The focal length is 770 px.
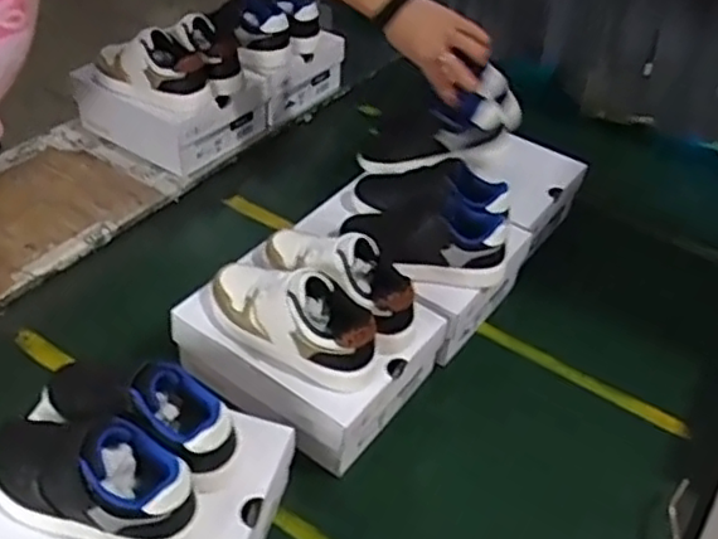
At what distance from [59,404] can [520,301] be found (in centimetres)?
60.7

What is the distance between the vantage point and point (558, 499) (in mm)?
802

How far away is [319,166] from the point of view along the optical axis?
4.401ft

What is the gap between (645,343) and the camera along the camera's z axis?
1015 millimetres

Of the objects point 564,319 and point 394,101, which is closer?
point 564,319

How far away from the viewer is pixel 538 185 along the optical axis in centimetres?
106.1

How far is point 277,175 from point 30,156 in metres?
0.381

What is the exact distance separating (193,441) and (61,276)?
1.448ft

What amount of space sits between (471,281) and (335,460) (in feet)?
0.837

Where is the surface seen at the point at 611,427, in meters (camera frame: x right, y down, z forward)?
(0.281, 0.176, 0.869)

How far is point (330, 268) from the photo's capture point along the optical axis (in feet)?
2.553

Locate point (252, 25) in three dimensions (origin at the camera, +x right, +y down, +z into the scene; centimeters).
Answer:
(-16.3, -37.4, 116.5)

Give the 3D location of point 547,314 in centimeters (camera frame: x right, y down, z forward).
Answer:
(25.3, 6.0, 104.2)

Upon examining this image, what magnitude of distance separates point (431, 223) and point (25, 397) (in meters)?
0.732

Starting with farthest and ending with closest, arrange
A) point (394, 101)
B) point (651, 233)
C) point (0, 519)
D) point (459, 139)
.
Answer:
point (394, 101) → point (651, 233) → point (459, 139) → point (0, 519)

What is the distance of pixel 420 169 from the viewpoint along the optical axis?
957mm

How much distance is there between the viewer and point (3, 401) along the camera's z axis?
1.175m

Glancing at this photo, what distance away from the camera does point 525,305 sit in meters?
1.043

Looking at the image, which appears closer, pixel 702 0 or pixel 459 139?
pixel 459 139

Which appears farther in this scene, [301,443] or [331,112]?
[331,112]

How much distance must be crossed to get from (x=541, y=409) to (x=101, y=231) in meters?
0.599

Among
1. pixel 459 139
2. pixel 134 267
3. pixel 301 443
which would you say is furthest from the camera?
pixel 134 267

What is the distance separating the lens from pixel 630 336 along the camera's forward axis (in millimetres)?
1022
